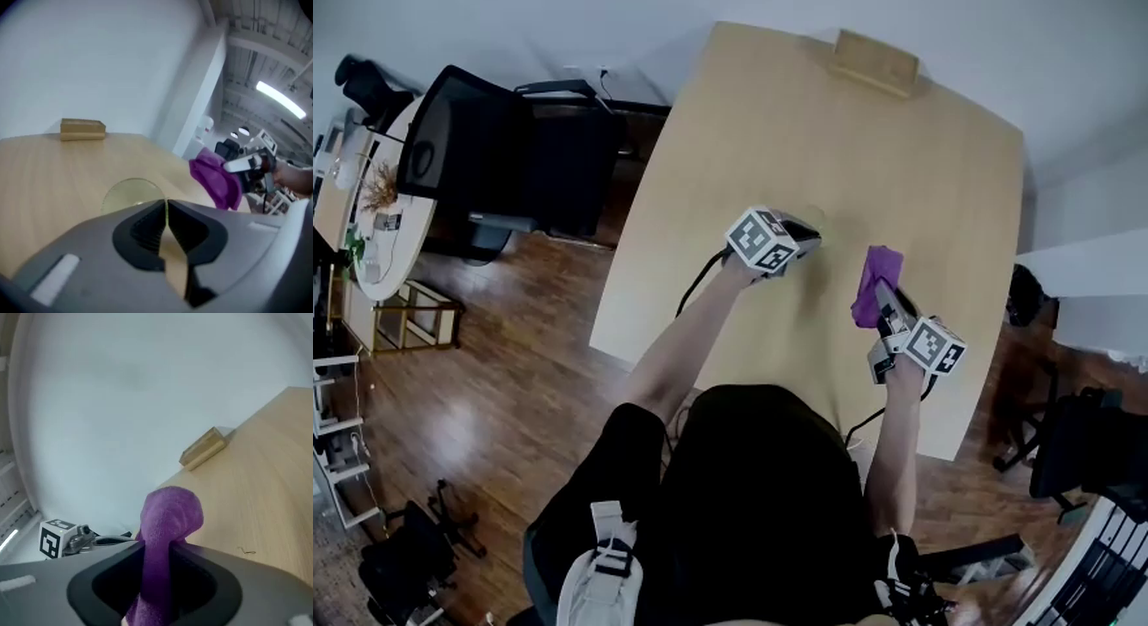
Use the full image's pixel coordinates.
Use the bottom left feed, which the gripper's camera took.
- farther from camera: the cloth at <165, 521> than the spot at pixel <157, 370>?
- no
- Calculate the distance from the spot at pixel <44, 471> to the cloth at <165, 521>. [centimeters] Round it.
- 210 cm
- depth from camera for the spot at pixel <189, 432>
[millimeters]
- 679 mm
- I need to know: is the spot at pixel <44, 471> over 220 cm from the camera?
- no
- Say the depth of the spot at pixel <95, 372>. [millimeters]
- 641 mm
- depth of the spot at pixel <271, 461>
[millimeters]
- 263 mm
